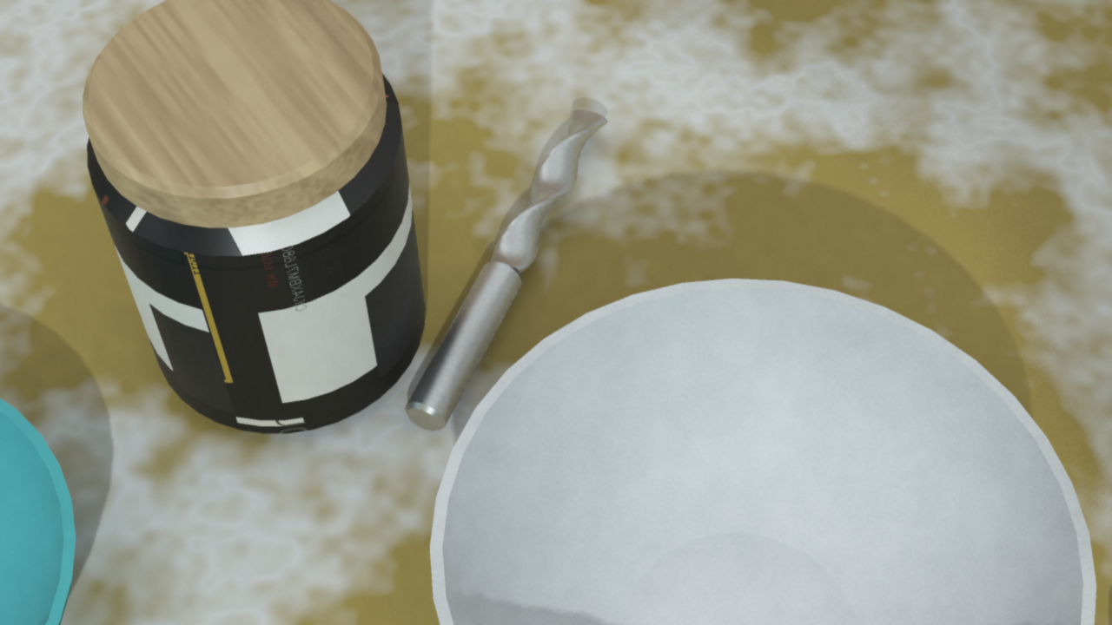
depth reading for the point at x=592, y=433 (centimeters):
44
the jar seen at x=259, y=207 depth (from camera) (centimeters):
39
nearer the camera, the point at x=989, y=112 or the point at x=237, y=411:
point at x=237, y=411
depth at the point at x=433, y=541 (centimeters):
38
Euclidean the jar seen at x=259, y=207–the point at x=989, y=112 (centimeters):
27
